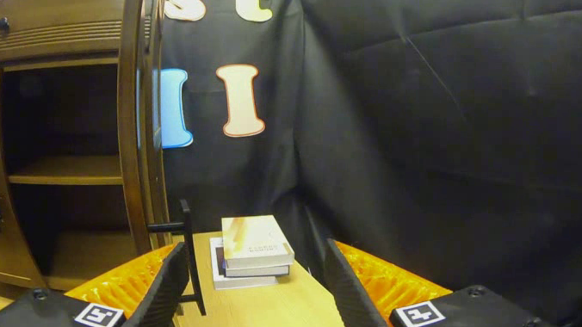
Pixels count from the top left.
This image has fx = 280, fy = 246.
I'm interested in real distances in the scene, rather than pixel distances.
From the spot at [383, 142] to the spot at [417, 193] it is 20.3 cm.
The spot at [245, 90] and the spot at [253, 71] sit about 10.5 cm from each other.
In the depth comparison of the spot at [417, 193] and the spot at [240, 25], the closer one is the spot at [417, 193].
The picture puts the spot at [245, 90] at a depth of 108.8 cm.
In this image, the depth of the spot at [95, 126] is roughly 64.6 cm.
